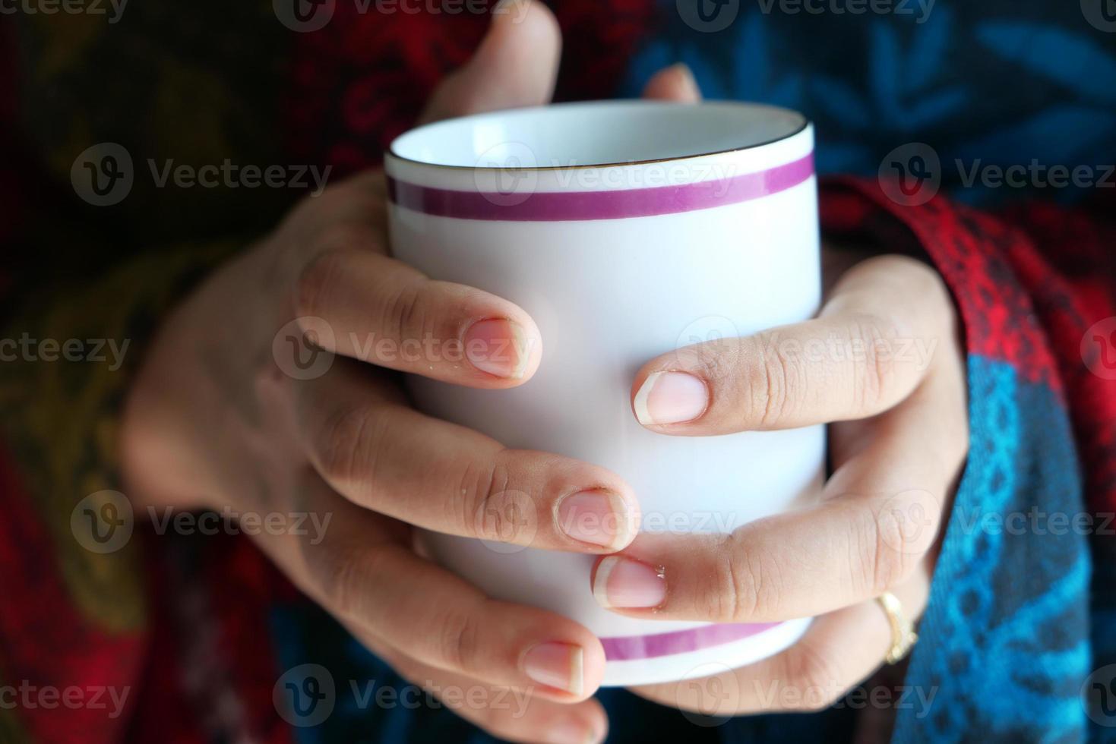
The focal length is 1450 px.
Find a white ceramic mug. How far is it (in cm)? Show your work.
Pixel: (613, 307)
Edge pixels: (590, 106), (675, 677)
Size in pixels = √((675 − 590)² + (677 − 106)²) = 577 px
Real size ≈ 10.8 cm
Depth = focal length × real size ÷ size in pixels = 1450 × 10.8 ÷ 577 = 27.1 cm
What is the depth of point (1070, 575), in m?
0.32
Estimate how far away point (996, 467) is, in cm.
31.7
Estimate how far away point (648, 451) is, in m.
0.27
